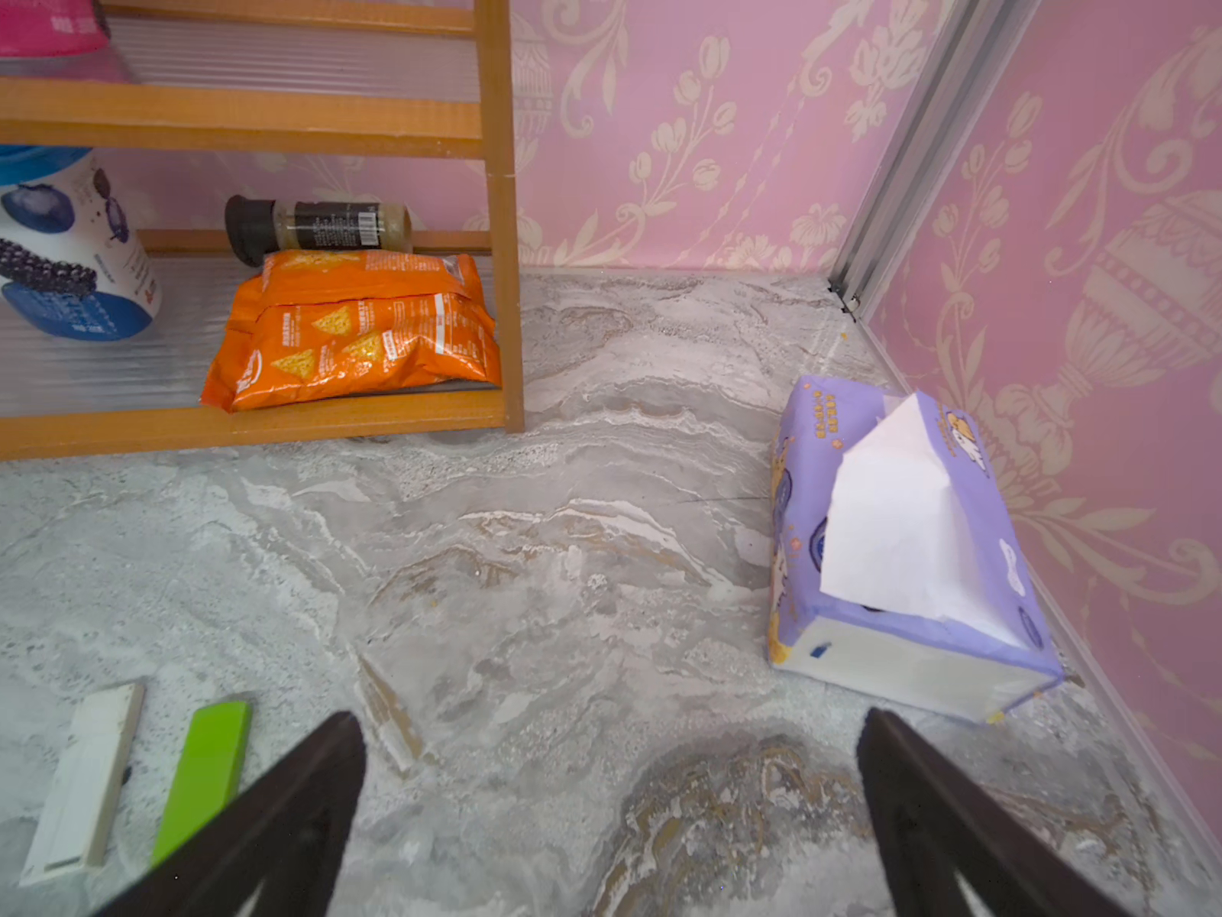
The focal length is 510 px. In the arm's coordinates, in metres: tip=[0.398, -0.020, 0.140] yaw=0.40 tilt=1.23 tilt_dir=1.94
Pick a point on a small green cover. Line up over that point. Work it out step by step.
Small green cover: at (205, 781)
Where the gripper would land: (577, 859)
Gap right in the picture ≈ -0.132 m
Gap up in the picture ≈ 0.016 m
Picture right, in the arm's axes = (cos(yaw), sin(yaw)) = (cos(0.40), sin(0.40)) = (0.921, 0.389)
Picture up, in the arm's axes = (-sin(yaw), cos(yaw)) = (-0.389, 0.921)
Move = gap right · picture right + gap up · picture up = -0.132 · (0.921, 0.389) + 0.016 · (-0.389, 0.921) = (-0.128, -0.037) m
Target = tip + move = (0.398, -0.020) + (-0.128, -0.037) = (0.270, -0.057) m
Length of the move = √((-0.128)² + (-0.037)²) = 0.133 m
Lined up already (within 0.02 m)? 0.133 ≥ 0.02, so no
